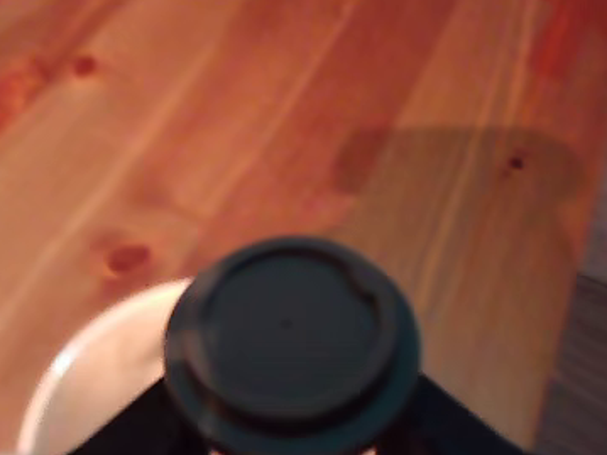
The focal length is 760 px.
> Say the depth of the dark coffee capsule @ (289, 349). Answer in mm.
103 millimetres
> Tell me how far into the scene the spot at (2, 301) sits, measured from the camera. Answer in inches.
10.2 inches
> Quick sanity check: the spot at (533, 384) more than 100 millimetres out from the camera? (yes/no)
yes
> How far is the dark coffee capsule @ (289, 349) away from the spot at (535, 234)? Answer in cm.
22.4 centimetres
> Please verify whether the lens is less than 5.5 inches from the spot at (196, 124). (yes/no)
no
